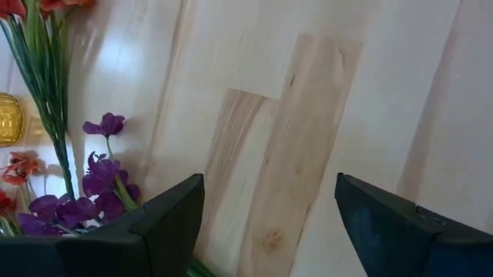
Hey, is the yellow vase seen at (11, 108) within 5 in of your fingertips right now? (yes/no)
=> No.
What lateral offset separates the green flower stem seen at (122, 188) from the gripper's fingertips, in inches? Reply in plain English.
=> Something like 4.5 in left.
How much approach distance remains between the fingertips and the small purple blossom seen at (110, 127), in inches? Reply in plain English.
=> 4.2 in or so.
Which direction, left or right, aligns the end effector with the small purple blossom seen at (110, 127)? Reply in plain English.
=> I'd say left.
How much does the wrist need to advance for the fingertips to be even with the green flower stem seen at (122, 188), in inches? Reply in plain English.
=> Still 3.1 in.
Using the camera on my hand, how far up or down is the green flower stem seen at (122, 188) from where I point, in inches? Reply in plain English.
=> 2.0 in down in the wrist view.
